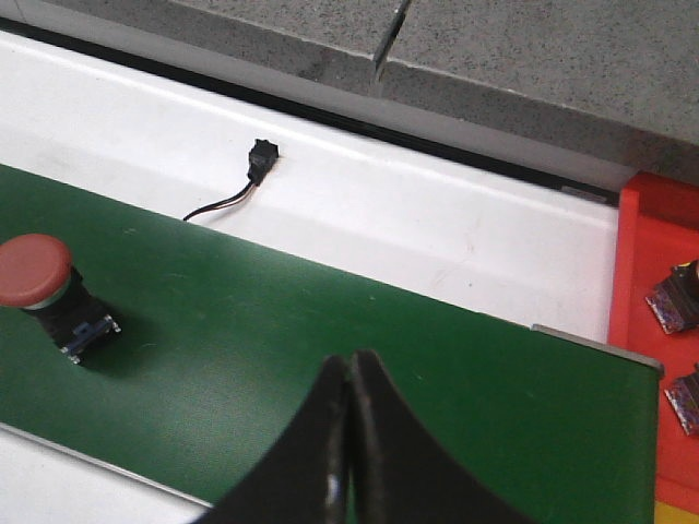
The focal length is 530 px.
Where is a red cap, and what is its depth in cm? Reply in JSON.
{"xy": [35, 261], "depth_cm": 23.7}
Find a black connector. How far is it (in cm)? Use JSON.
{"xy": [263, 155], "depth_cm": 45.2}
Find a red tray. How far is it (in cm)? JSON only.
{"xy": [659, 207], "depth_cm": 43.5}
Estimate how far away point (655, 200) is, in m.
0.430
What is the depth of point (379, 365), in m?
0.104
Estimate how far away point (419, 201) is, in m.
0.447
